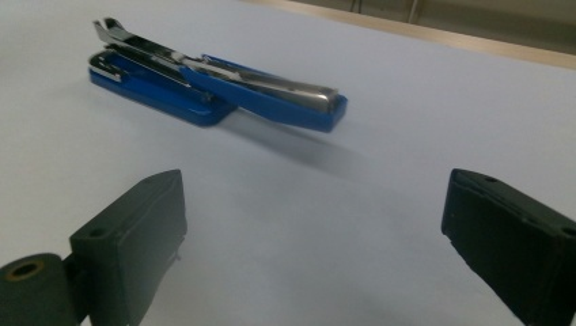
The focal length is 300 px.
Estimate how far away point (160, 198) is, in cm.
7.4
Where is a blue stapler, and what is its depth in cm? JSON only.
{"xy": [194, 87], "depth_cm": 20.3}
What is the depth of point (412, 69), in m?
0.267
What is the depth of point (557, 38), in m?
1.119
